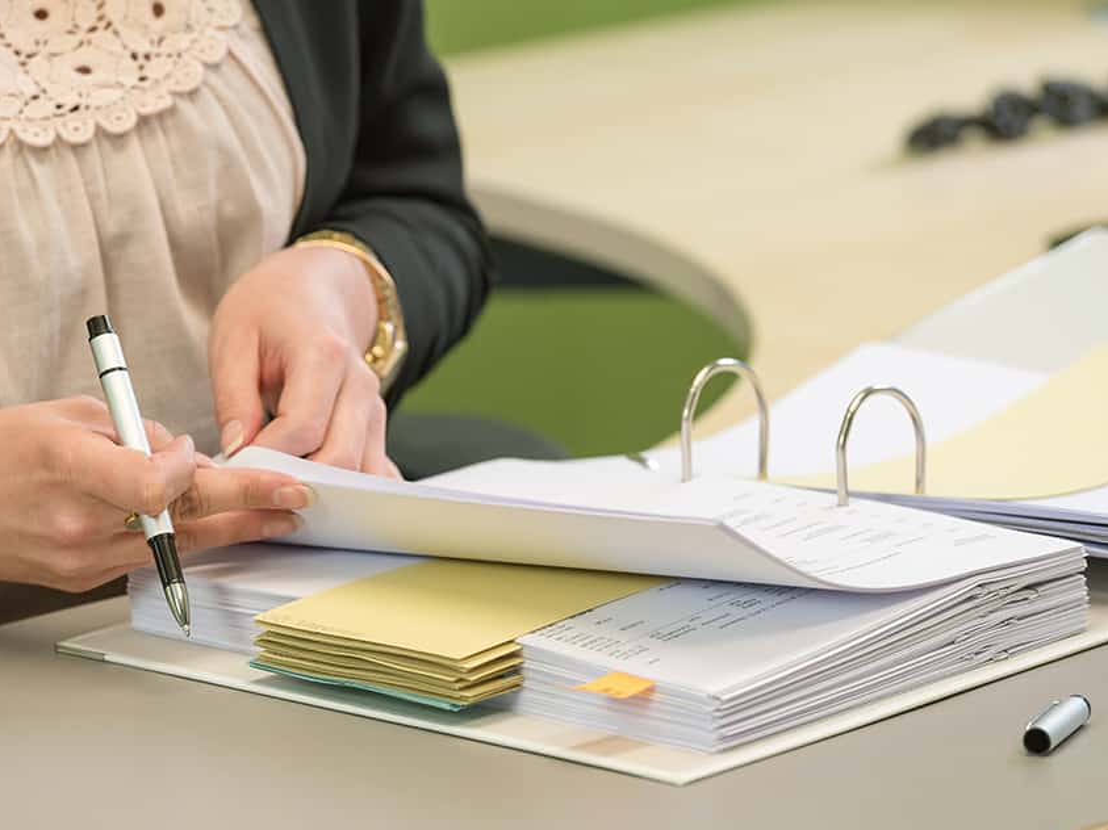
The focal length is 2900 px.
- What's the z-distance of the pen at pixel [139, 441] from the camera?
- 112.9 cm, roughly.
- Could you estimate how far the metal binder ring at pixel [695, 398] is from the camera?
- Its depth is about 122.4 cm.
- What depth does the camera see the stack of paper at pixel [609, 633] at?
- Looks like 106.7 cm.
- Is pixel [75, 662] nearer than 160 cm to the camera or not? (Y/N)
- Y
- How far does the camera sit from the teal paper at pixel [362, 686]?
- About 108.2 cm.
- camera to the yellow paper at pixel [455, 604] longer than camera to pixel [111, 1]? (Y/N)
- N
